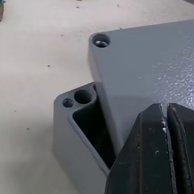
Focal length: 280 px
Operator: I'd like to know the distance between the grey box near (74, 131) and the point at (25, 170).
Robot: Around 3.9 cm.
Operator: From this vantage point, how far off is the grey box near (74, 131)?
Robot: 11.0 cm or so.
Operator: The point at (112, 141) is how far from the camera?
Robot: The point at (112, 141) sits about 10.3 cm away.
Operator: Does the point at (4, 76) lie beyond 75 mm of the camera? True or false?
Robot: True.
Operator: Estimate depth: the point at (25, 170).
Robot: The point at (25, 170) sits about 13.4 cm away.
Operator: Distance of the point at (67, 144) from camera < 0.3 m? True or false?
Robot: True.
